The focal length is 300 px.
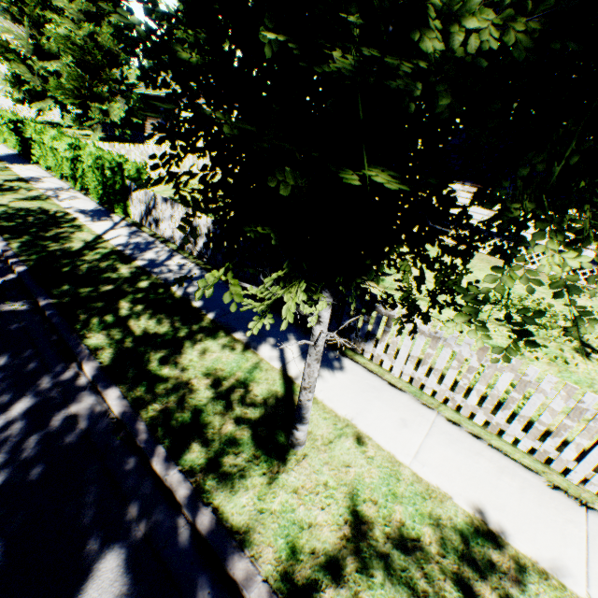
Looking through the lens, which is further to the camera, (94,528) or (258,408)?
(258,408)

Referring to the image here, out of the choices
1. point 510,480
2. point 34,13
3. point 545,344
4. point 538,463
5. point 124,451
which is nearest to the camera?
point 124,451

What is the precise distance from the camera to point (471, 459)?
3885mm

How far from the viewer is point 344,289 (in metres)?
2.46

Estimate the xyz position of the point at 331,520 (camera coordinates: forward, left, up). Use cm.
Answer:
(303, -33, -225)

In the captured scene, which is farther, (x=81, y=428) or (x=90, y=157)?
(x=90, y=157)

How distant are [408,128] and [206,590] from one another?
147 inches

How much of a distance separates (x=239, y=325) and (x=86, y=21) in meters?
32.6

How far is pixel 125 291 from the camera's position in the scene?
6156mm

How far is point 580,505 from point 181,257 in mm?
8638

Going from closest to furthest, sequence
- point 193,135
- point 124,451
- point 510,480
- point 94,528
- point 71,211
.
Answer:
point 193,135 < point 94,528 < point 124,451 < point 510,480 < point 71,211

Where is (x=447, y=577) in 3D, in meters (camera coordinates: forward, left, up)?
(2.76, -1.37, -2.57)

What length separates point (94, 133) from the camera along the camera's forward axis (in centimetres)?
2658

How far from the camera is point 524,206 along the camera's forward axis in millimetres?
1539

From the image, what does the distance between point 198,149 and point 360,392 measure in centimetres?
392

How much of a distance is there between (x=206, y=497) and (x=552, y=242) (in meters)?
3.57

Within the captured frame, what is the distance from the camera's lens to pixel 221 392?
425 centimetres

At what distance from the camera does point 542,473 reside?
3.84 metres

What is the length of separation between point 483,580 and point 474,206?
42.0ft

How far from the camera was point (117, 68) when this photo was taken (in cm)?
2589

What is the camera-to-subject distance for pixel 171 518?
2.96m

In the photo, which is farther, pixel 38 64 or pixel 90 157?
pixel 38 64

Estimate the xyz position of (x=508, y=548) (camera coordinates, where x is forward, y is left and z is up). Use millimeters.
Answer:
(3033, -2128, -2536)
